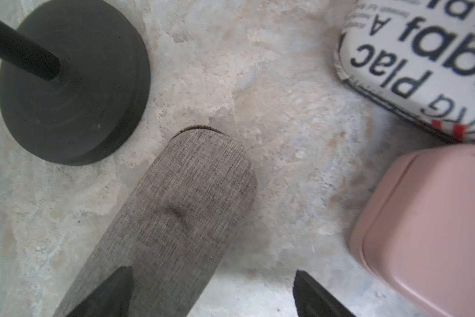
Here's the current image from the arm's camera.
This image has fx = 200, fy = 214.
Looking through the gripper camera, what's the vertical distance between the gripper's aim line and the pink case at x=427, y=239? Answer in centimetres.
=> 2.4 centimetres up
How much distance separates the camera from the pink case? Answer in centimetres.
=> 8.2 centimetres
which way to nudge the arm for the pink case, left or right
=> right
